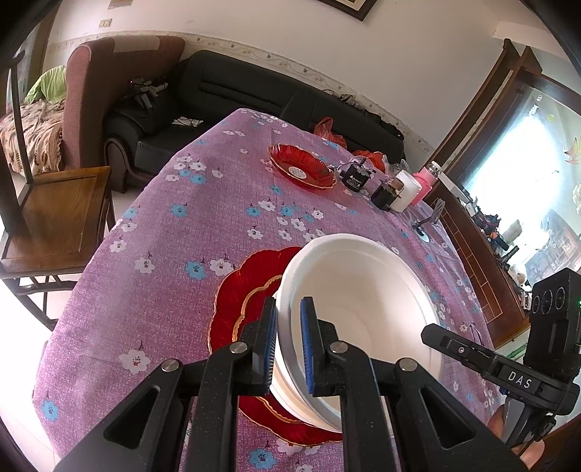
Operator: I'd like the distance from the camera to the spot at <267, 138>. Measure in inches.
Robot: 21.8
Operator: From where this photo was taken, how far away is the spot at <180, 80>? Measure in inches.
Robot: 44.5
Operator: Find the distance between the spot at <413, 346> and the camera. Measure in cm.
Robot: 15.5
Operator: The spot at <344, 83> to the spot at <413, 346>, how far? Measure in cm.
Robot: 184.9
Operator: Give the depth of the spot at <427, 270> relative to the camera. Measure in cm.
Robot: 47.8
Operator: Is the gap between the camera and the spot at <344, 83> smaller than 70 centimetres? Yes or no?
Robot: no
